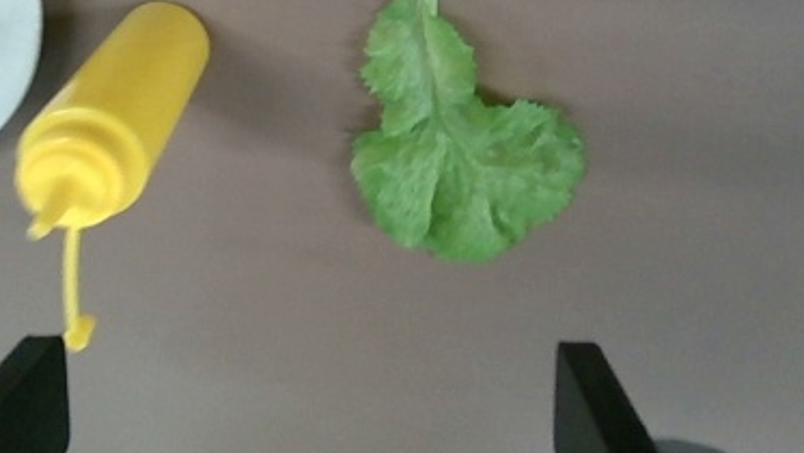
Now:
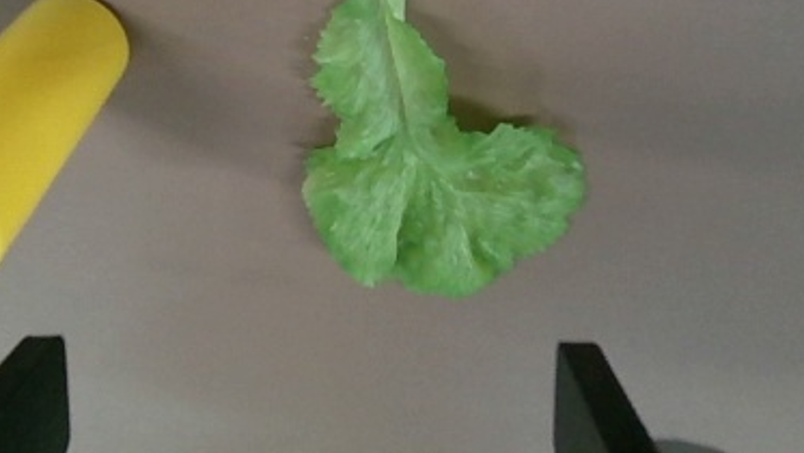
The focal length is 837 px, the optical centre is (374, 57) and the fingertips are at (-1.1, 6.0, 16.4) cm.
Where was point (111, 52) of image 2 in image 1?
[197, 48]
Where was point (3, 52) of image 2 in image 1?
[115, 43]
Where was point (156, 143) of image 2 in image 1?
[227, 132]
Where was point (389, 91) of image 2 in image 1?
[424, 80]
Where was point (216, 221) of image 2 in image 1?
[275, 200]
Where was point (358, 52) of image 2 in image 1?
[399, 48]
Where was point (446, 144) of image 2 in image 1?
[473, 119]
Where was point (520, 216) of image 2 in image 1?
[532, 187]
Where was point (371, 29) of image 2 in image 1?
[410, 28]
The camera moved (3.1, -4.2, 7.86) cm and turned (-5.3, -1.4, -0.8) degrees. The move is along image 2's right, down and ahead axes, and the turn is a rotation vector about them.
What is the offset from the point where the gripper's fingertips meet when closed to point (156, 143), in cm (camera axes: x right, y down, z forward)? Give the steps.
Match in image 1: (227, 132)
Lens distortion: small
Corrected for the turn = (227, 132) rotated by (5.3, 1.4, 0.8) degrees = (248, 52)
Disparity in x = 248 − 156 = 92 px
Pixels from centre = 248 − 374 = -126 px
Depth = (focal length × move right − pixels from centre × move ahead) ÷ disparity = (837 × 3.1 − (-126) × 7.86) ÷ 92 = (2594.7 − (-990.36)) ÷ 92 = 3585.06 ÷ 92 = 39.0 cm
Right of the camera = (x − centre x) × depth ÷ focal length = (156 − 374) × 39.0 ÷ 837 = -10.2 cm
Down from the camera = (y − centre y) × depth ÷ focal length = (143 − 57) × 39.0 ÷ 837 = 4.0 cm
Offset = (right, down, depth) − fingertips = (-10.2, 4.0, 39.0) − (-1.1, 6.0, 16.4) = (-9.1, -2.0, 22.6) cm
Is that point where the fingertips would close? no
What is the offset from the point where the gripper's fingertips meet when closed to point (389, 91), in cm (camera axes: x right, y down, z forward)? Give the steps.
Match in image 1: (424, 80)
Lens distortion: small
Corrected for the turn = (424, 80) rotated by (5.3, 1.4, 0.8) degrees = (445, 3)
Disparity in y = 3 − 91 = -88 px
Pixels from centre = 3 − 57 = -54 px
Depth = (focal length × move down − pixels from centre × move ahead) ÷ disparity = (837 × (-4.2) − (-54) × 7.86) ÷ (-88) = (-3515.4 − (-424.44)) ÷ (-88) = -3090.96 ÷ (-88) = 35.1 cm
Right of the camera = (x − centre x) × depth ÷ focal length = (389 − 374) × 35.1 ÷ 837 = 0.6 cm
Down from the camera = (y − centre y) × depth ÷ focal length = (91 − 57) × 35.1 ÷ 837 = 1.4 cm
Offset = (right, down, depth) − fingertips = (0.6, 1.4, 35.1) − (-1.1, 6.0, 16.4) = (1.7, -4.6, 18.7) cm
Is that point where the fingertips would close? no
